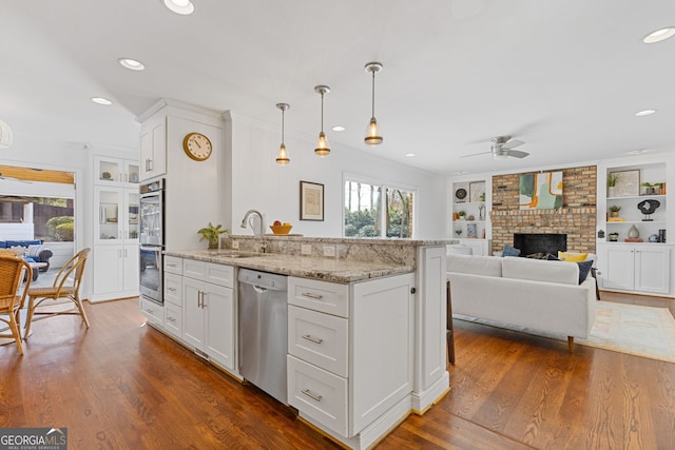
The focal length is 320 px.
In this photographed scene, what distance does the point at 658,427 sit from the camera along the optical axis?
1887 mm

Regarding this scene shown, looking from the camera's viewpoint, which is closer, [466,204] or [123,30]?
[123,30]

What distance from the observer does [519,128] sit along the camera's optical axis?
4.29 meters

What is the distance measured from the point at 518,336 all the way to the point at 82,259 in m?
4.82

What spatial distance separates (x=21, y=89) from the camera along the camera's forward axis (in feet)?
10.3

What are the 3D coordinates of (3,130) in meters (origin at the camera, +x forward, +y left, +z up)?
(3.02, 3.10, 0.88)

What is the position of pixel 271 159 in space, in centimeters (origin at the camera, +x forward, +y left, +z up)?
(428, 87, 86)

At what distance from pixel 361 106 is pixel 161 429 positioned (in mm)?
3274

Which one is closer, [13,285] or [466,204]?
[13,285]

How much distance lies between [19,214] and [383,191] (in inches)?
252

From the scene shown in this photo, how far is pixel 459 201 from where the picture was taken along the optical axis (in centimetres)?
816

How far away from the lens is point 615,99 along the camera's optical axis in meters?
3.31

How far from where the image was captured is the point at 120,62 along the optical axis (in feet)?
8.66

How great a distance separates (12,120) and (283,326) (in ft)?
15.4

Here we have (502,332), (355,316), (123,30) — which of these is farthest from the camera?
(502,332)

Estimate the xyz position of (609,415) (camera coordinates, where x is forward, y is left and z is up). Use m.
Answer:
(2.00, -1.68, -1.18)

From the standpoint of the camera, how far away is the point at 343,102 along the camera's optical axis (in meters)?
3.47

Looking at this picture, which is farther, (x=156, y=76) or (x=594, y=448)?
(x=156, y=76)

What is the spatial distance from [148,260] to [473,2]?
12.8 ft

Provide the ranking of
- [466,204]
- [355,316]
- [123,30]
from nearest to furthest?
[355,316] → [123,30] → [466,204]

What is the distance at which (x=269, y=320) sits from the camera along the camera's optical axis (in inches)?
82.6

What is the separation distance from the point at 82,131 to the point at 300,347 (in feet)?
15.1

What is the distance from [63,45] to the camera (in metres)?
2.38
